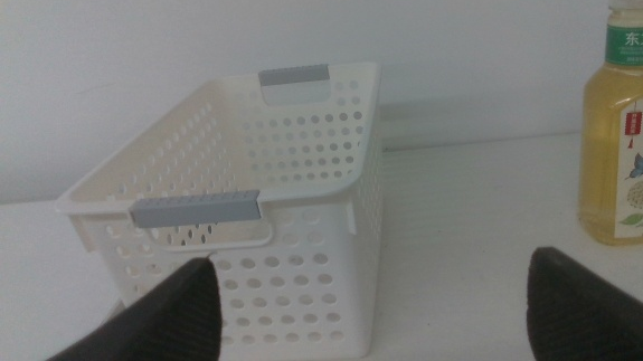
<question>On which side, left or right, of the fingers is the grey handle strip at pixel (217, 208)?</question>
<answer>left</answer>
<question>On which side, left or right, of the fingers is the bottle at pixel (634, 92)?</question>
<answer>right</answer>
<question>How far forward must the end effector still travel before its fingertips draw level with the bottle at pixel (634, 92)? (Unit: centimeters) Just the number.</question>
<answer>24.4</answer>
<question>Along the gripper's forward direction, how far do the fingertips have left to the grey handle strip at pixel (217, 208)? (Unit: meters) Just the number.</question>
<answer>0.139</answer>
